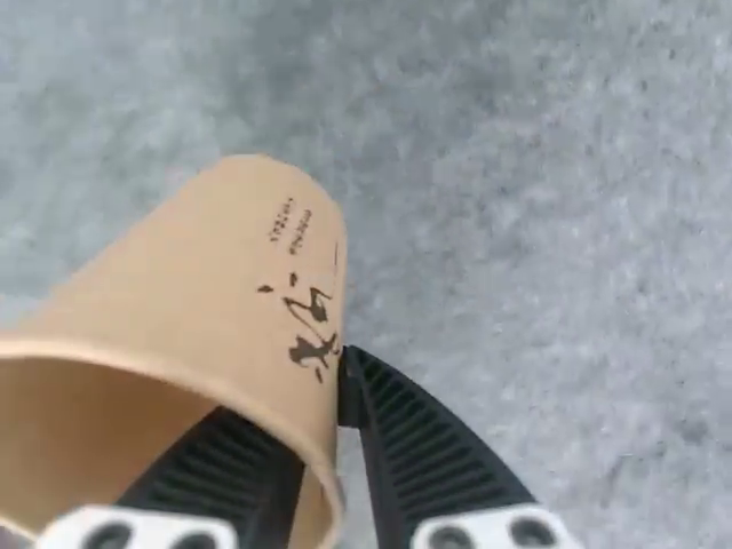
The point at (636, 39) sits 193 mm from the camera.
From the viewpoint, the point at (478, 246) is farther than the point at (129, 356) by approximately 132 mm.
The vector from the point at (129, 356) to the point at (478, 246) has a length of 159 mm.
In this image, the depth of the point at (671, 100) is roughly 199 mm.
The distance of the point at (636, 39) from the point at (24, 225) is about 248 mm.
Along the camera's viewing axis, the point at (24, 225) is 211 mm out.
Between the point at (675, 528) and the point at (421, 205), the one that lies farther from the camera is the point at (675, 528).
